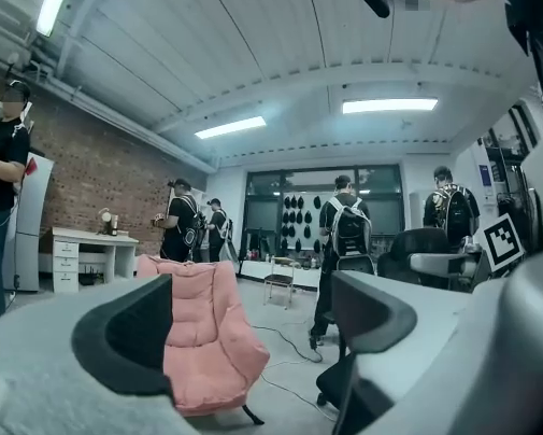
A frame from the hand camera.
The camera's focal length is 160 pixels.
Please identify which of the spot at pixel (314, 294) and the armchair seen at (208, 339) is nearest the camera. the armchair seen at (208, 339)
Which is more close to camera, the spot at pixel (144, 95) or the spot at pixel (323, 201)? the spot at pixel (144, 95)
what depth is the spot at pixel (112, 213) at about 6.4 ft
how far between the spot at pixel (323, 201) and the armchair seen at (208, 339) about 10.3 ft
